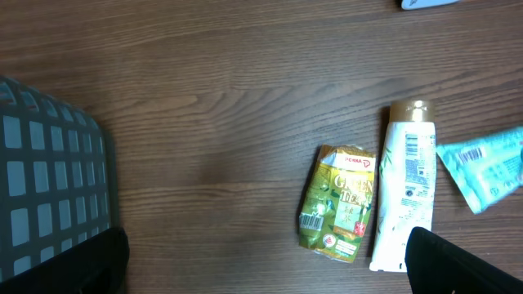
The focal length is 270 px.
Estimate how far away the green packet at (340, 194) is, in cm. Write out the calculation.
Actual span ≈ 12.8 cm
Opposite edges: (322, 253), (356, 147)
Apparent span = √((356 − 322)² + (253 − 147)²) = 111 px
Distance = focal length × actual span ÷ apparent span = 270 × 12.8 ÷ 111 = 31.1 cm
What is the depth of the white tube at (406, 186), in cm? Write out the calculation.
Actual span ≈ 20.5 cm
Opposite edges: (398, 271), (415, 100)
Apparent span = √((415 − 398)² + (271 − 100)²) = 172 px
Distance = focal length × actual span ÷ apparent span = 270 × 20.5 ÷ 172 = 32.2 cm
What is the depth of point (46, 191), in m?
0.23
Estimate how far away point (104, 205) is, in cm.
31.3
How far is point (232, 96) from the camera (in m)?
0.36
